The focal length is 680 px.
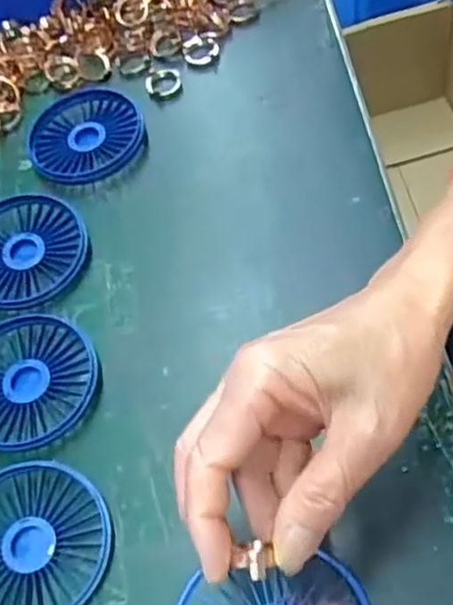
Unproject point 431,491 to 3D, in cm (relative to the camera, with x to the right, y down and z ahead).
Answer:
(11.2, 10.3, 35.9)

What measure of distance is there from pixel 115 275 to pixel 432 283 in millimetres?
240

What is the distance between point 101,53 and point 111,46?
1.1 centimetres

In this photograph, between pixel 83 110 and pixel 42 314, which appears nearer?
pixel 42 314

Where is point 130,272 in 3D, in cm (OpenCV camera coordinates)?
(-6.4, -1.9, 46.1)

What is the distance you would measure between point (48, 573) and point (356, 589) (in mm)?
170

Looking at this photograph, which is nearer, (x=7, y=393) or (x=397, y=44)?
(x=7, y=393)

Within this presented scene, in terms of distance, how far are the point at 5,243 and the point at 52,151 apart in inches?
3.28

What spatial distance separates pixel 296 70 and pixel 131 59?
133mm

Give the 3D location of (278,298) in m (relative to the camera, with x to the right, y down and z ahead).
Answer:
(0.034, -0.002, 0.434)

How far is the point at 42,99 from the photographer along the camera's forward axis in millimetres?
556

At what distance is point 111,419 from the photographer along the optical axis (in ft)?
1.35

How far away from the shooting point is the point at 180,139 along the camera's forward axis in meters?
0.52

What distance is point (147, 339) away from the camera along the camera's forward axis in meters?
0.43

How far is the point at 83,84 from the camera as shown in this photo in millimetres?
554

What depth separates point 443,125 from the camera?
0.98 meters

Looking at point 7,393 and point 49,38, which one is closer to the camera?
point 7,393

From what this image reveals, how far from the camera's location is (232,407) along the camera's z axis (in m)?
0.26

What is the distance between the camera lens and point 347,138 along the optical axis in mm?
499

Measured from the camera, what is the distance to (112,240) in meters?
0.48

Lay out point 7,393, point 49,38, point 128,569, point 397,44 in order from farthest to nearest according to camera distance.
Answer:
1. point 397,44
2. point 49,38
3. point 7,393
4. point 128,569

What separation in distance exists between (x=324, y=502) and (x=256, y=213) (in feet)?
0.85

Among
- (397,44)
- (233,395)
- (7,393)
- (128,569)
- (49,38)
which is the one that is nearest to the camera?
(233,395)
